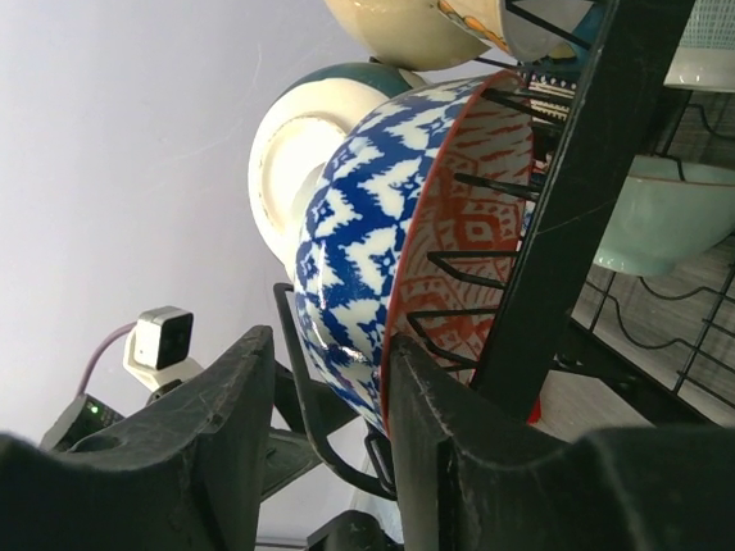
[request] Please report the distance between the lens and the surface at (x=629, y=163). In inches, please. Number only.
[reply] 4.9
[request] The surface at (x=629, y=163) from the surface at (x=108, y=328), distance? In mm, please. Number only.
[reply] 736
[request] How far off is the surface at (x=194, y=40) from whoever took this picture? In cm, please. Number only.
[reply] 64.3
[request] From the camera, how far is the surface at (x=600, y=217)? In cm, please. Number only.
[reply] 12.7
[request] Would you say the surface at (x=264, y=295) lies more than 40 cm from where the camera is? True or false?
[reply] True.
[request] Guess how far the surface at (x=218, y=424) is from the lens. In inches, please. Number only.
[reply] 3.2
